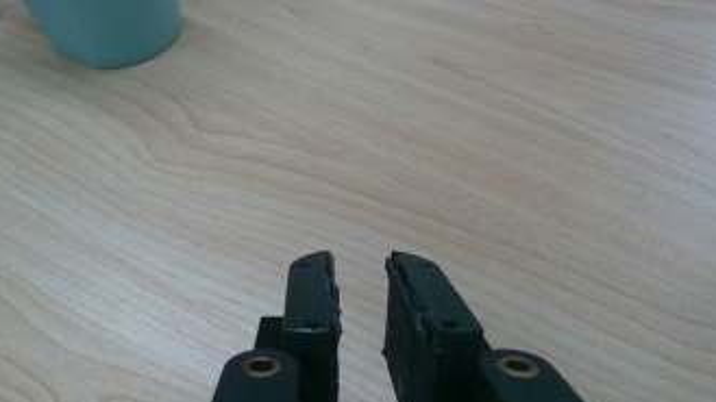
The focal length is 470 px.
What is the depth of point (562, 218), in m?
0.191
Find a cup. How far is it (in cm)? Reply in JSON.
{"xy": [109, 33], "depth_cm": 23.1}
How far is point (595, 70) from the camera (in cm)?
24.4
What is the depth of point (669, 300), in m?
0.170
